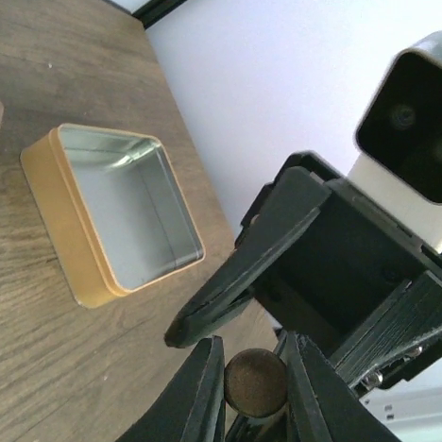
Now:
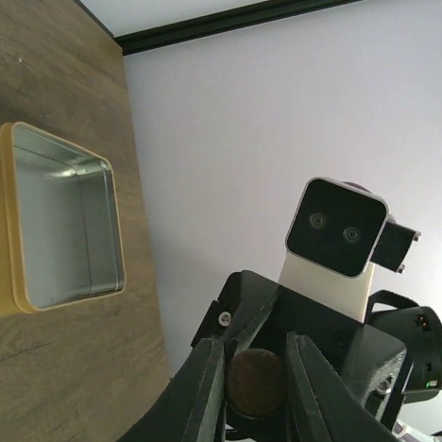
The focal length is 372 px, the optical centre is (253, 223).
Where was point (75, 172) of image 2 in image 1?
[130, 158]
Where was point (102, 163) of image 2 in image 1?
[152, 142]
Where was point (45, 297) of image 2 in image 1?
[137, 279]
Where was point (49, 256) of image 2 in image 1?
[129, 241]
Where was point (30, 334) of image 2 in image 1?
[133, 314]
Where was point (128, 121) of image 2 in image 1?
[168, 94]
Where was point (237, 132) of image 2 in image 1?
[277, 71]
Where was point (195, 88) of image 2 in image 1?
[223, 38]
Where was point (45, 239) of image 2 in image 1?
[122, 227]
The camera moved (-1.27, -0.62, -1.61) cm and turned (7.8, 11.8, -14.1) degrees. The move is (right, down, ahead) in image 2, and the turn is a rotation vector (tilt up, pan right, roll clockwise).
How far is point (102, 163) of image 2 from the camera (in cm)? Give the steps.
Same point in image 1: (152, 142)
Lens distortion: small
Without the rotation = (152, 142) rotated by (-7.8, -11.8, 14.1) degrees = (87, 157)
Shift in x = 87 - 102 = -15 px
Pixels from centre = 87 - 253 = -166 px
Depth = (focal length * move right - pixels from centre * move ahead) / shift = (372 * (-1.27) - (-166) * (-1.61)) / (-15) = (-472.44 - 267.26) / (-15) = -739.7 / (-15) = 49.3 cm
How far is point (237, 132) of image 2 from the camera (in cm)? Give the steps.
Same point in image 1: (277, 71)
Lens distortion: small
Without the rotation = (277, 71) rotated by (-7.8, -11.8, 14.1) degrees = (230, 128)
Shift in x = 230 - 237 = -7 px, too small to triangulate
Depth by eye: about 77.9 cm
